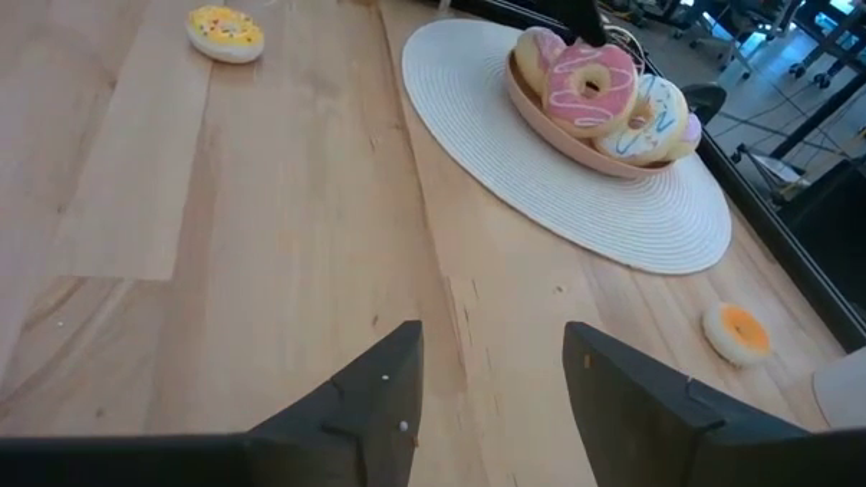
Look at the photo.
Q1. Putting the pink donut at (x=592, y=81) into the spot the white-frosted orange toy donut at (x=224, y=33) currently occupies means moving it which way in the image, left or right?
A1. left

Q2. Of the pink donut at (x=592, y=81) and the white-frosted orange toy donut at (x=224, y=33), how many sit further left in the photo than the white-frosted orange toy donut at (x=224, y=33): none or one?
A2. none

